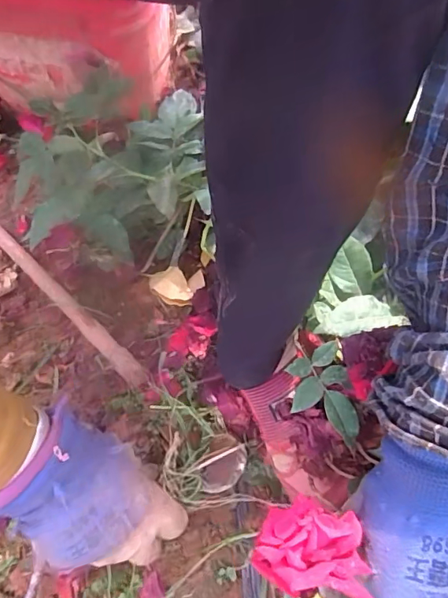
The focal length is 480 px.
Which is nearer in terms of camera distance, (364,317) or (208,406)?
(364,317)

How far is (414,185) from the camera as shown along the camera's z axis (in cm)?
22.5

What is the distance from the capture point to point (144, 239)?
0.559 meters

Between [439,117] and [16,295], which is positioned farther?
[16,295]

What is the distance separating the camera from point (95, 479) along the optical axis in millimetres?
340

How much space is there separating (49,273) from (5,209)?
14.1cm

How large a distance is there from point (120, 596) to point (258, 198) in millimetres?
333

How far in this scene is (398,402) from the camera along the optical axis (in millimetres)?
253

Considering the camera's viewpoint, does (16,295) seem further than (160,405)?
Yes

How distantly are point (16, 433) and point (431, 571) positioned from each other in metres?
0.248

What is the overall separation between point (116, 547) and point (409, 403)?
22.9 cm

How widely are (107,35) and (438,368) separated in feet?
1.620

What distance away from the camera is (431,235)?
0.243 metres

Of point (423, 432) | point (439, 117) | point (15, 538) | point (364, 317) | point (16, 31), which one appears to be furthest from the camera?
point (16, 31)

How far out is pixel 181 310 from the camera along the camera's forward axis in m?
0.504

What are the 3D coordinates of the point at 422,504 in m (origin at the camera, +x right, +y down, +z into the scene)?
(0.104, 0.107, 0.254)

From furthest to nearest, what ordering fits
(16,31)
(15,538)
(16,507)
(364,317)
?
(16,31), (15,538), (364,317), (16,507)

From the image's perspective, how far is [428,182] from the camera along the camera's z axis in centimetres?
21.7

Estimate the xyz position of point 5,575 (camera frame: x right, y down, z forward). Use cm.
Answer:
(-17.6, 22.3, 40.7)

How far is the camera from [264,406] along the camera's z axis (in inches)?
15.71

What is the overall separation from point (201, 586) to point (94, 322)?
25.7 centimetres

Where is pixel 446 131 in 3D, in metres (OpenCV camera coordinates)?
(0.096, -0.072, 0.202)

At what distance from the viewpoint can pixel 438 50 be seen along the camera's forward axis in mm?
189
